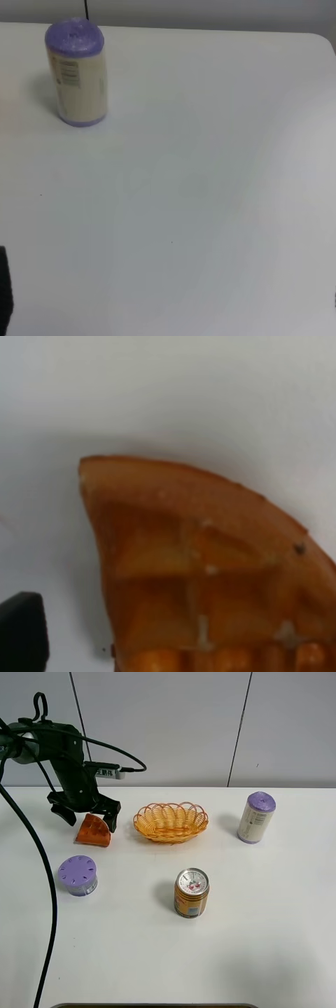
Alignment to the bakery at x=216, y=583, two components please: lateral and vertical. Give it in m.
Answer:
0.003 meters left / 0.016 meters up
